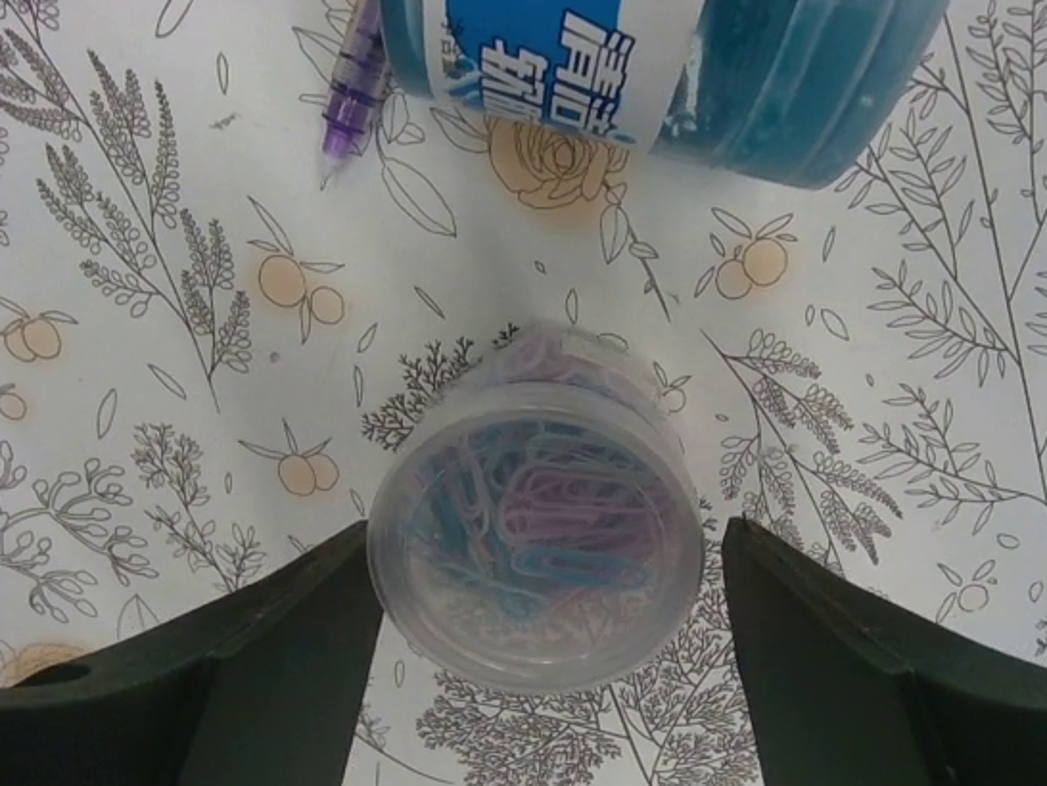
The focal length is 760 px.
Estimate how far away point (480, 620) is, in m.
0.135
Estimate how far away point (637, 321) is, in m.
0.170
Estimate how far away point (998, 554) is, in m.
0.190
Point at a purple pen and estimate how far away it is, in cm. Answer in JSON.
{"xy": [357, 79], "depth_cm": 14.4}
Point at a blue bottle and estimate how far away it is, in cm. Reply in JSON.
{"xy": [675, 50], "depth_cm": 9.7}
